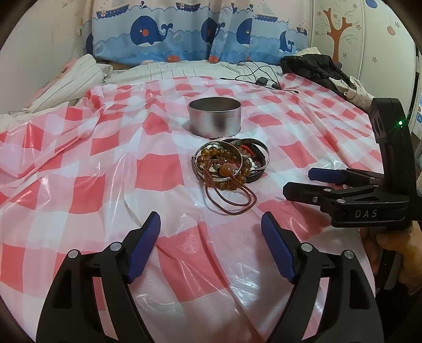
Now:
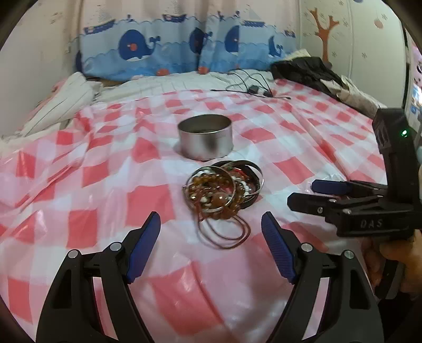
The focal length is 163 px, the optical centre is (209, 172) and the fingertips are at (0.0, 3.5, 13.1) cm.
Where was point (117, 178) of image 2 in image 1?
[128, 147]
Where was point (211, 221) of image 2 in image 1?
[218, 190]
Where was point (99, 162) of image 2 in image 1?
[109, 134]
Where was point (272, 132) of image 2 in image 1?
[279, 119]
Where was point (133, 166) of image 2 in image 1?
[144, 137]
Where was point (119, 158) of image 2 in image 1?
[130, 130]
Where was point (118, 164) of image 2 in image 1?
[129, 135]
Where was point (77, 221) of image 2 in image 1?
[83, 187]
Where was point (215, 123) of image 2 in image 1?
[225, 105]
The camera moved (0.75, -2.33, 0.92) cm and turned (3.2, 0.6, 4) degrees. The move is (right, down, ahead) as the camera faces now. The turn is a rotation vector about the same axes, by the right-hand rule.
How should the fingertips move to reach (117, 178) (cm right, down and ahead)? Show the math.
Match in image 1: (128, 147)
Lens distortion: too large to triangulate
Depth by eye: about 17.7 cm
Right of the camera: about -11.3 cm
Down from the camera: about 0.8 cm
Offset = (right, down, depth) - fingertips = (-11.3, 0.8, 17.7) - (0.0, 3.5, 13.1) = (-11.3, -2.7, 4.6) cm
Between the fingers? no
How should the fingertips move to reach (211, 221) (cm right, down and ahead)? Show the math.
Match in image 1: (218, 190)
Lens distortion: too large to triangulate
Depth by eye: about 16.7 cm
Right of the camera: about 0.2 cm
Down from the camera: about 5.3 cm
Offset = (right, down, depth) - fingertips = (0.2, 5.3, 16.7) - (0.0, 3.5, 13.1) = (0.2, 1.8, 3.6) cm
Between the fingers? no
